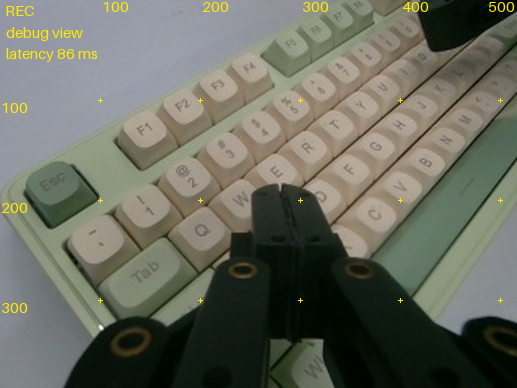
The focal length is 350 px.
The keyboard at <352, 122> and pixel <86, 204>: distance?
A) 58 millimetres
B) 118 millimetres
B

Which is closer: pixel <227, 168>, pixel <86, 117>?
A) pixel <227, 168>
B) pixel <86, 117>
A

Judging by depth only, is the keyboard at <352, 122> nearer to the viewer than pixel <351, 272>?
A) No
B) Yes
A

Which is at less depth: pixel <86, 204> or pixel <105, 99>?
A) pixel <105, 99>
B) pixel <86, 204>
B

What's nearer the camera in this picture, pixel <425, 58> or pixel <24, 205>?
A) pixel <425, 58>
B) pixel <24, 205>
B

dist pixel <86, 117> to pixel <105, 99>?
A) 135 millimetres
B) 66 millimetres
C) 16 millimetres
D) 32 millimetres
C

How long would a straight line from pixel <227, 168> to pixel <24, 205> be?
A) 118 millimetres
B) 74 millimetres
B

